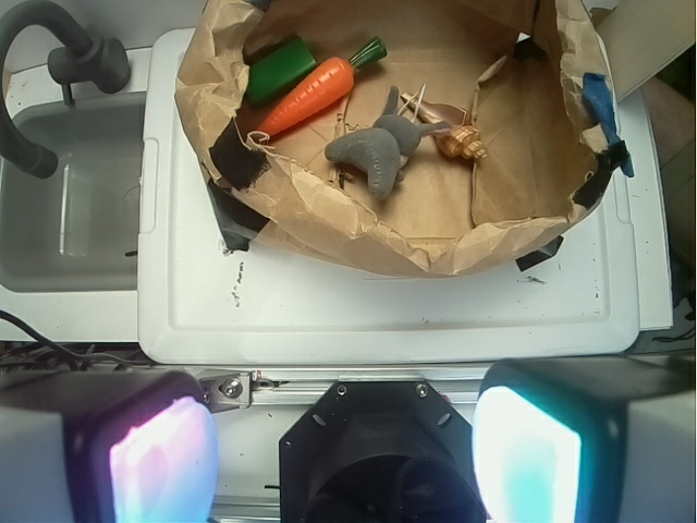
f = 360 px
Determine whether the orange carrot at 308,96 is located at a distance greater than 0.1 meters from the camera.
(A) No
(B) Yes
B
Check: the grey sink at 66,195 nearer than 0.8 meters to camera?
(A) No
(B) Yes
B
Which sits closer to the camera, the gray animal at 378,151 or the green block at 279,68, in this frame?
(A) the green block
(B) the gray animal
B
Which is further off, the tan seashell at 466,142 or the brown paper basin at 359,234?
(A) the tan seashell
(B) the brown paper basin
A
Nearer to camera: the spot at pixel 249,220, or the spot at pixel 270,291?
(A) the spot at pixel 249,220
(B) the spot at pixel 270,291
A
